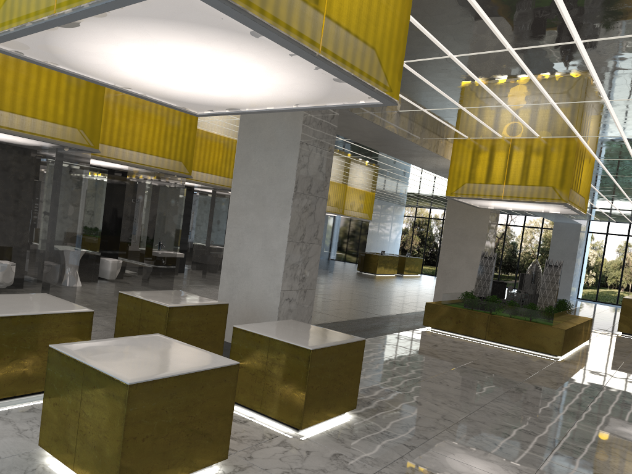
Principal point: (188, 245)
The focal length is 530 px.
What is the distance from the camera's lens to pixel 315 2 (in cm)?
448

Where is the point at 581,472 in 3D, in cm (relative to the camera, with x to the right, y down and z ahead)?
(499, 289, 669)

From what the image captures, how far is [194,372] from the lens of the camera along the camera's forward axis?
16.7ft

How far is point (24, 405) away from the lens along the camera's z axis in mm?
6643

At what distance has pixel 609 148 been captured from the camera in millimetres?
14597

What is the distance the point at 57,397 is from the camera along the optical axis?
17.1 ft

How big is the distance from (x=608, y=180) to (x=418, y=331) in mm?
11134

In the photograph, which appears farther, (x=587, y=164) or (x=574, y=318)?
(x=574, y=318)

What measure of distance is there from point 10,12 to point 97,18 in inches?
45.9

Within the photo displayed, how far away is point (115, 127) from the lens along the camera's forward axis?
48.5ft

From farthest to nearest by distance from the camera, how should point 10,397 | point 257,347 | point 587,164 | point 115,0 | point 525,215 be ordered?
1. point 525,215
2. point 587,164
3. point 257,347
4. point 10,397
5. point 115,0

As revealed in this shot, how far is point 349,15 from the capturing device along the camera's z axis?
4.88 meters

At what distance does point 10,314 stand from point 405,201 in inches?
1619

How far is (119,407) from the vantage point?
14.9 feet

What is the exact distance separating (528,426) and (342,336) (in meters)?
3.46

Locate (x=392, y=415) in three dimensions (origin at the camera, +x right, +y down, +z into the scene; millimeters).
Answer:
(3096, 2586, 8011)

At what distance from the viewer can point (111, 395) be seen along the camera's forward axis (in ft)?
15.2

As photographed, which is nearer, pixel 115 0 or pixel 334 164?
pixel 115 0

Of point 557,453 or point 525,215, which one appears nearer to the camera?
point 557,453

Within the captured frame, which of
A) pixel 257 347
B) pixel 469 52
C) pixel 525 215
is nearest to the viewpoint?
pixel 257 347

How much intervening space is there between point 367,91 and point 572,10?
12.4 ft

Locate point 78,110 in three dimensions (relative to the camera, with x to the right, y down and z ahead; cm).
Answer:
(-249, -308, 1207)

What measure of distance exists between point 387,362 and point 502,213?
37.5 metres
